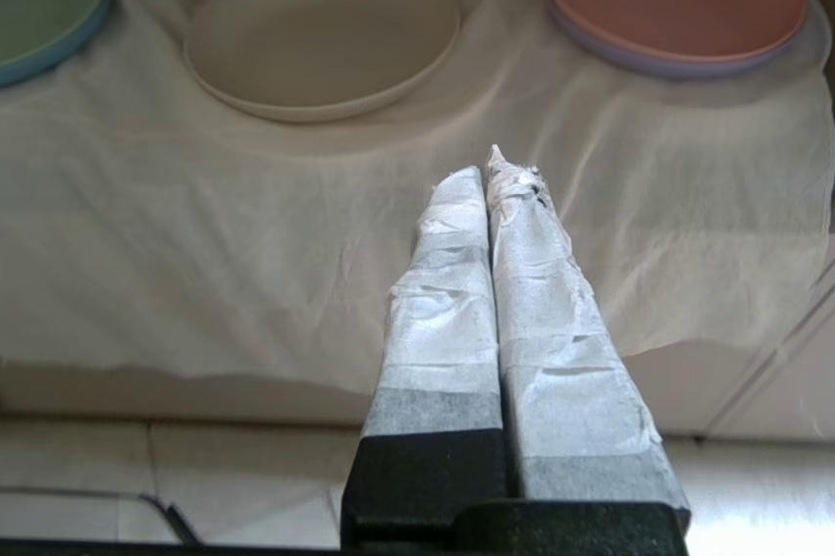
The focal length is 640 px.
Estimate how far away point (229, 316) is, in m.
0.501
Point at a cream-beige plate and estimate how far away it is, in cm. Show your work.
Location: (322, 36)
Edge pixels: (189, 67), (473, 6)
Size in the image = sqrt((473 - 189)^2 + (67 - 6)^2) = 290 px
True size ≈ 21.8 cm
Depth = focal length * true size / size in the image = 640 * 21.8 / 290 = 48.1 cm
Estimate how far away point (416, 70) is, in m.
0.455
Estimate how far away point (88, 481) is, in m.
0.728
